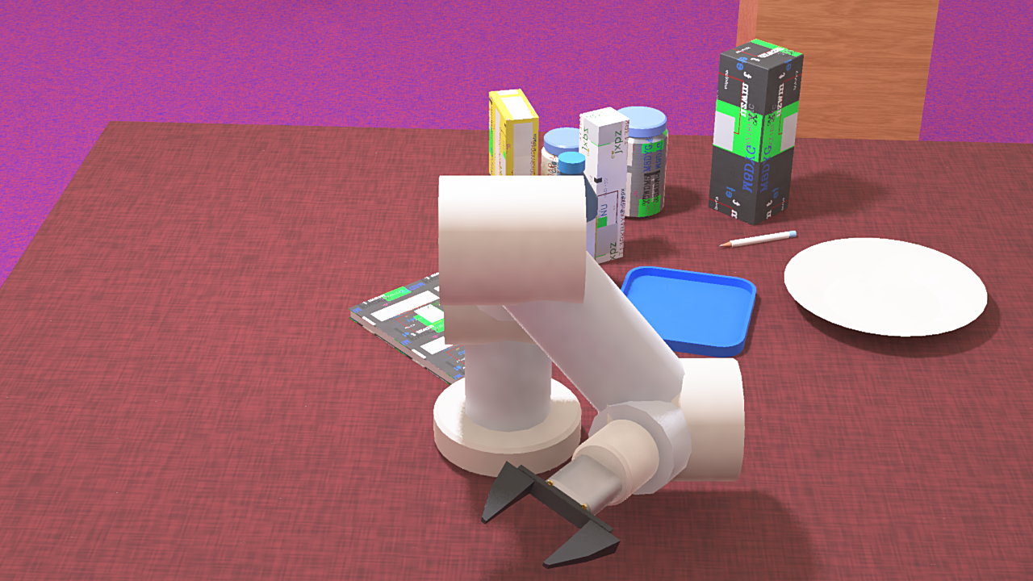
**which one closer to camera, the pen near column 760, row 239 or the surface at column 458, row 363?**
The surface at column 458, row 363

**The surface at column 387, row 455 nearer to the lens than the surface at column 614, row 240?**
Yes

**The box near column 754, row 131 vs the surface at column 445, row 376: is the first one nearer the camera?**
No

**Please identify which of the surface at column 535, row 311 and the surface at column 943, row 403 is nearest the camera.**
The surface at column 535, row 311

**Next, the distance between the tray near column 693, row 308 and the box near column 754, row 131.**
0.9 ft

**How much distance separates the camera from the tray near column 693, row 308?**
5.8 ft

**How far back from the lens is the surface at column 930, row 437?**
5.1 ft

